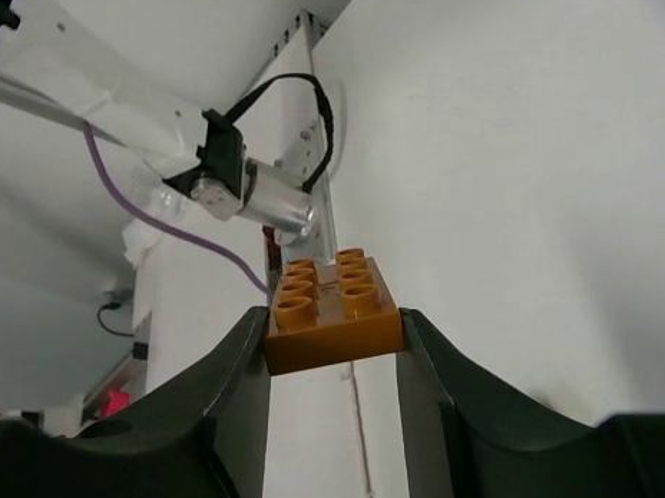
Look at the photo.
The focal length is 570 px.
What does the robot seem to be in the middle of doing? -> Picking up and moving a toy brick
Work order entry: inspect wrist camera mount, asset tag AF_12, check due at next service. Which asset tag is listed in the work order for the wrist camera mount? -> AF_12
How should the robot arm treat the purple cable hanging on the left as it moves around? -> Keep clear of it so that it doesn't get snagged or pulled.
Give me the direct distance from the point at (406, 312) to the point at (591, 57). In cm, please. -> approx 33.3 centimetres
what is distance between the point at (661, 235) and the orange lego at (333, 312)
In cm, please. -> About 26.1 centimetres.
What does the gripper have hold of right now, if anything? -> An orange toy building brick
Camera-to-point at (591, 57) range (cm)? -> 38.7 centimetres from the camera.
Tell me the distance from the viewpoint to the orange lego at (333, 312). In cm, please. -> About 13.6 centimetres.
